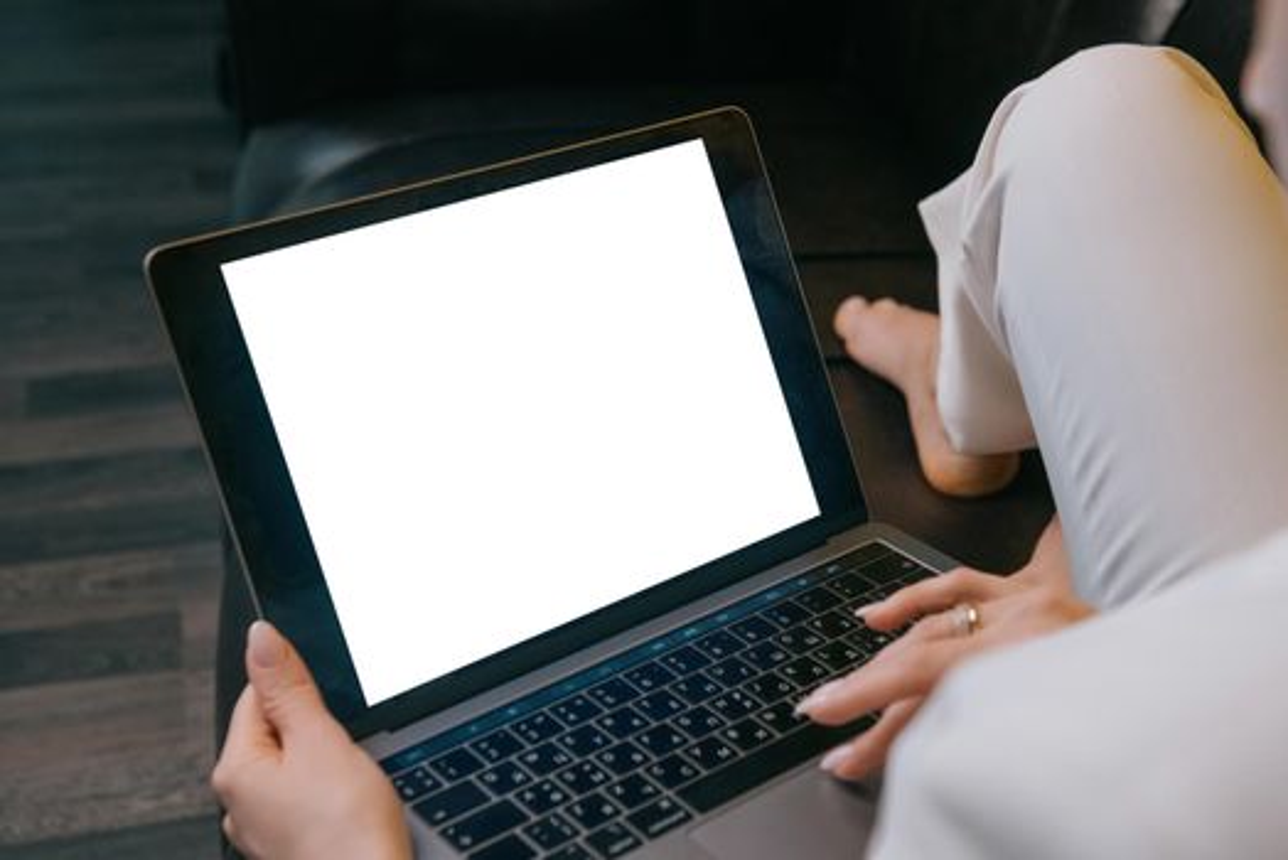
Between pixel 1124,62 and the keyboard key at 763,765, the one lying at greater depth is pixel 1124,62.
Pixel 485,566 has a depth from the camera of 112.2 centimeters.
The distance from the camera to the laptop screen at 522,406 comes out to 114.3 centimeters.
